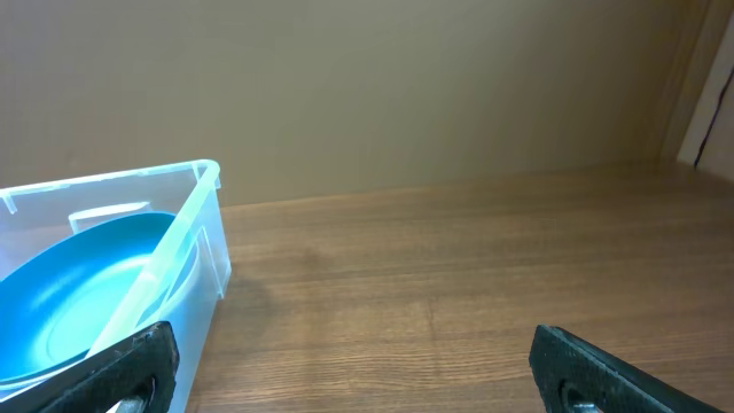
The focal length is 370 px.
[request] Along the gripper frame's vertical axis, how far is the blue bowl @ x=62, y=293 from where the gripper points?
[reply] 17.3 cm down
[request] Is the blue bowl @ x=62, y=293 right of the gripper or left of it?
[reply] left
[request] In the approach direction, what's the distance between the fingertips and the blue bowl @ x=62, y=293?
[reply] 23.9 cm
